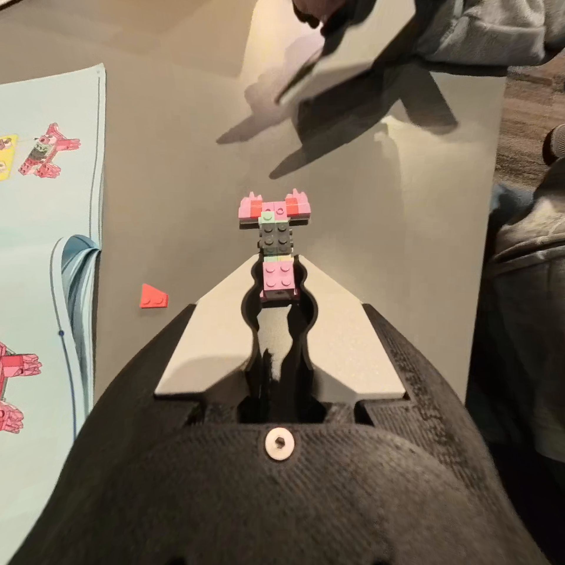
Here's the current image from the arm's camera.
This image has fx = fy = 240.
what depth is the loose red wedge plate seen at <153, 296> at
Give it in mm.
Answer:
About 151 millimeters.
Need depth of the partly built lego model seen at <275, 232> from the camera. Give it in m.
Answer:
About 0.135 meters.
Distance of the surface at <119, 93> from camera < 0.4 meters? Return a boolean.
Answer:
True
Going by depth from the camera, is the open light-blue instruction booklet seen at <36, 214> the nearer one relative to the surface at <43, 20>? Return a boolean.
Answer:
True
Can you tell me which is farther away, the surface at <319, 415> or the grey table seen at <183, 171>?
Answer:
The grey table seen at <183, 171>.
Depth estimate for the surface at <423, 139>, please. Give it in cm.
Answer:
About 19.1 centimeters.
